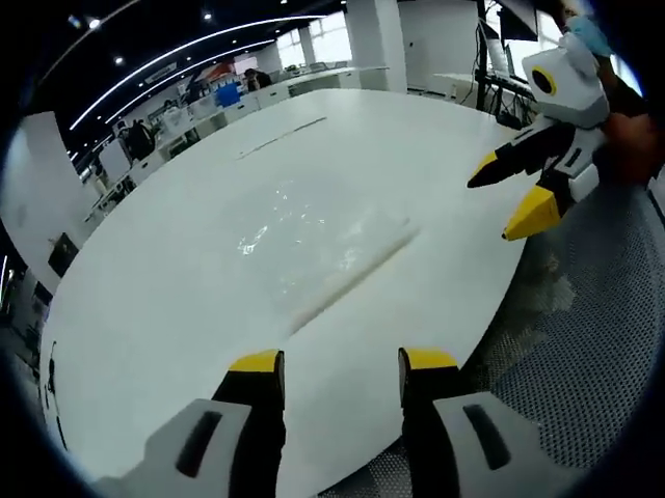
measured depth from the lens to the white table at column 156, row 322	8.3 inches
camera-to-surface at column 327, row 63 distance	132.3 inches
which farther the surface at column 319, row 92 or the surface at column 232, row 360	the surface at column 319, row 92
